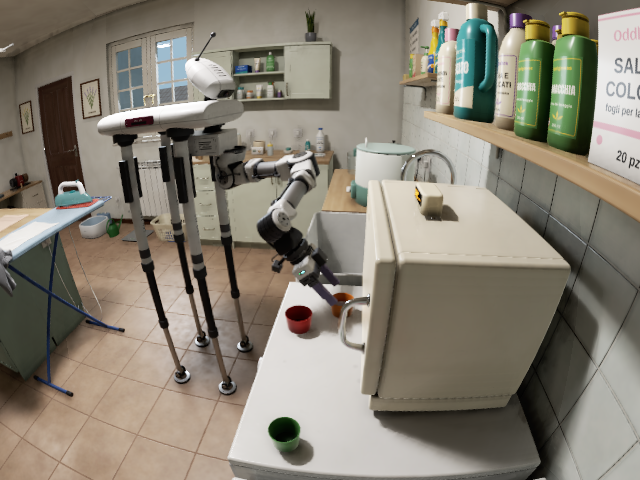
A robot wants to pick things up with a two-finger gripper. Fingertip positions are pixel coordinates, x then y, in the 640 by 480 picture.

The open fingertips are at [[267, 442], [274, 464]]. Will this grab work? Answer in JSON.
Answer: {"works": false, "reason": "blocked"}

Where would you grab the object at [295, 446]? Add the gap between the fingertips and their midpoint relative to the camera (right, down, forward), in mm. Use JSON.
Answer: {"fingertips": [[284, 438], [292, 460]], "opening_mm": 47, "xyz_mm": [-54, 355, 485]}

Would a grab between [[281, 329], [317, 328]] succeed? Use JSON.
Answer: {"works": true}

